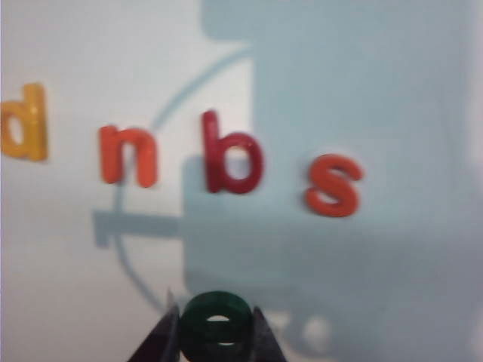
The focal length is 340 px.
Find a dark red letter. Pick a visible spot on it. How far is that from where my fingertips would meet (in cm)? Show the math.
Where the fingertips would meet: pixel (213, 313), depth ≈ 9.6 cm
Dark red letter: pixel (219, 180), depth ≈ 13.5 cm
Ahead = object depth - fingertip depth = 13.5 - 9.6 = 3.9 cm
Right of the fingertips ≈ -0.2 cm
Down from the fingertips ≈ -3.7 cm
Distance = √(ahead² + right² + down²) = √(3.9² + (-0.2)² + (-3.7)²) = 5.4 cm
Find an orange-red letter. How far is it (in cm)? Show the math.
Location: (333, 184)
Opposite edges: (328, 215), (339, 155)
Apparent span = √((339 - 328)² + (215 - 155)²) = 61 px
Physical span ≈ 2.3 cm
Distance = focal length · physical span / apparent span = 340 · 2.3 / 61 = 12.8 cm
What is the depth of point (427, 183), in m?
0.127
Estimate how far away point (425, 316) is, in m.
0.142
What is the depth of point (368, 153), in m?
0.127
